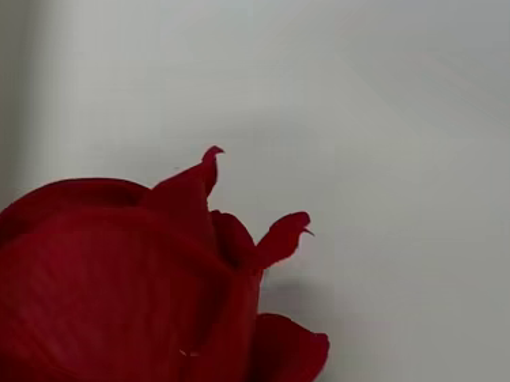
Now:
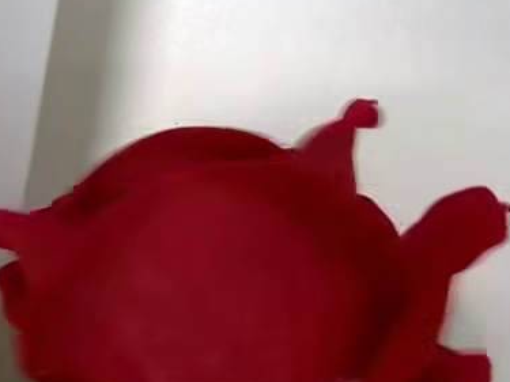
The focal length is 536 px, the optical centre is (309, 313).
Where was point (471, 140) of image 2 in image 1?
[338, 157]
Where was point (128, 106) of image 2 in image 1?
[51, 135]
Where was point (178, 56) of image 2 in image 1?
[92, 90]
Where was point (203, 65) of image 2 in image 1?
[113, 98]
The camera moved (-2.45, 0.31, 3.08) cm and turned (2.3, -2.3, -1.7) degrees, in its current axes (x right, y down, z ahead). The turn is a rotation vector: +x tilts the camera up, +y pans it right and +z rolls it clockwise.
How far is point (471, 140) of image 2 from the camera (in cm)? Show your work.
In image 1: (338, 157)
Lens distortion: small
Without the rotation = (338, 157) rotated by (-2.3, 2.3, 1.7) degrees = (363, 181)
Shift in x = 363 - 471 = -108 px
Pixels from centre = 363 - 309 = 54 px
Depth = (focal length * move right - pixels from centre * move ahead) / shift = (536 * (-2.45) - 54 * 3.08) / (-108) = (-1313.2 - 166.32) / (-108) = -1479.52 / (-108) = 13.7 cm
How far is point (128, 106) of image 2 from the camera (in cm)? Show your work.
In image 1: (51, 135)
Lens distortion: small
Without the rotation = (51, 135) rotated by (-2.3, 2.3, 1.7) degrees = (85, 155)
Shift in y = 155 - 106 = 49 px
Pixels from centre = 155 - 313 = -158 px
Depth = (focal length * move down - pixels from centre * move ahead) / shift = (536 * 0.31 - (-158) * 3.08) / 49 = (166.16 - (-486.64)) / 49 = 652.8 / 49 = 13.3 cm
